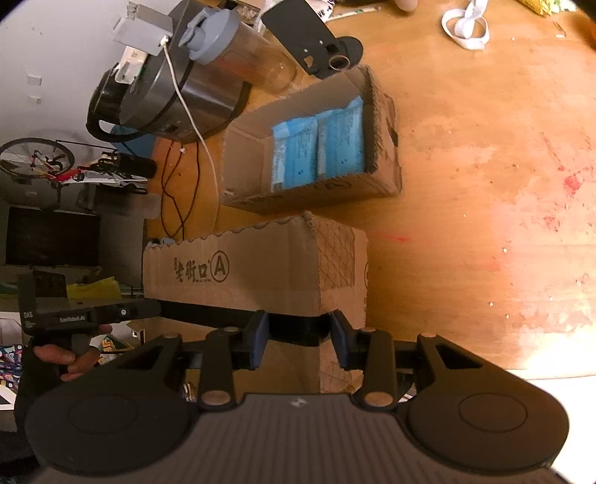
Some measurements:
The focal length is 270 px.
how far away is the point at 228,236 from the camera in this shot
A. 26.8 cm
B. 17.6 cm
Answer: B
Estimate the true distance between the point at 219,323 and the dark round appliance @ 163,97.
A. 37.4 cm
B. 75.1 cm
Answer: A
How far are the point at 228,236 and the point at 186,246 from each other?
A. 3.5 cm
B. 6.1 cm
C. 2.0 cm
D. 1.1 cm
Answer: B
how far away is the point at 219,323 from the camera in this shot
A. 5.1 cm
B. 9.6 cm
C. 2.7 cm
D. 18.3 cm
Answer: D
